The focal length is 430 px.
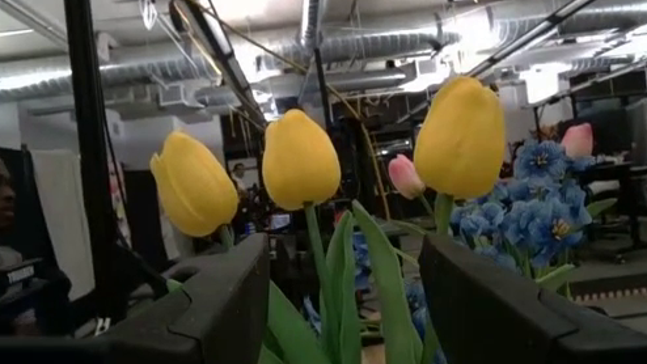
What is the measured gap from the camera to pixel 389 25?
4341 mm

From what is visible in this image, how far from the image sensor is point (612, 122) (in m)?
4.084

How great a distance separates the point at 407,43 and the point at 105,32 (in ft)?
9.758

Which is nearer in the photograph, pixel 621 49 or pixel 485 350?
pixel 485 350

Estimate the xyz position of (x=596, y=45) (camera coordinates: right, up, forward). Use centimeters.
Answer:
(324.6, 163.2, 512.1)

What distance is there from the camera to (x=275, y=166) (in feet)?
0.636

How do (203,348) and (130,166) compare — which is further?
(130,166)

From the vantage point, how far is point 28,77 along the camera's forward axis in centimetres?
395.0

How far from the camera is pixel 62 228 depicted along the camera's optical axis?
356.0cm

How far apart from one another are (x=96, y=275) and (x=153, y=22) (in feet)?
11.571

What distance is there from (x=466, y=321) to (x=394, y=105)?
575.7cm

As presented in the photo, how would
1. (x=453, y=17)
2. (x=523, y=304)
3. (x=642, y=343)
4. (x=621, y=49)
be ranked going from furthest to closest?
(x=621, y=49), (x=453, y=17), (x=523, y=304), (x=642, y=343)

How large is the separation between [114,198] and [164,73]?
12.958 feet

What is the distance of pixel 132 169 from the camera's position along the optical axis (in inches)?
210.70

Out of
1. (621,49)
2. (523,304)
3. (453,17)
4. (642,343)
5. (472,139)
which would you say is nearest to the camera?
(642,343)

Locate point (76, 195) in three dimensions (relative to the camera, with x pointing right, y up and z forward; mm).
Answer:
(-2237, -124, 3755)

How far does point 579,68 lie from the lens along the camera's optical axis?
17.037ft

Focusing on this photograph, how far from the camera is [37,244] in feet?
10.709

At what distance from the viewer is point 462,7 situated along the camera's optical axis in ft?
14.197

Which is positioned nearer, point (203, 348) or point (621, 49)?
point (203, 348)

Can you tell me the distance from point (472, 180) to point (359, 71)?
5.283 metres

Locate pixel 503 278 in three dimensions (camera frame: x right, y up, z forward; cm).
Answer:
(3.3, -1.8, 7.9)

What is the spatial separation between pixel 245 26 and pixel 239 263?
438.5 centimetres
